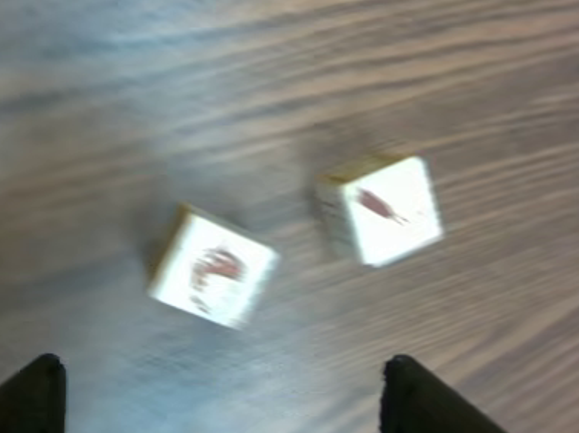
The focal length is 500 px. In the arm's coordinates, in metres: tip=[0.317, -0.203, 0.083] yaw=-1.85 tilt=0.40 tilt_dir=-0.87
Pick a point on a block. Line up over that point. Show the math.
Block: pixel (213, 268)
Spot straight below the gripper: (168, 289)
Offset right in the image ≈ 0.015 m
Offset up in the image ≈ 0.006 m
Image right, in the arm's axes = (cos(yaw), sin(yaw)) = (cos(-1.85), sin(-1.85)) = (-0.276, -0.961)
Image up, in the arm's axes = (-sin(yaw), cos(yaw)) = (0.961, -0.276)
Move = offset right · image right + offset up · image up = 0.015 · (-0.276, -0.961) + 0.006 · (0.961, -0.276) = (0.002, -0.016) m
Target = tip + move = (0.317, -0.203) + (0.002, -0.016) = (0.319, -0.219) m
Distance to move = √(0.002² + (-0.016)²) = 0.016 m
Lined up before the move (within 0.02 m)? 0.016 < 0.02, so yes
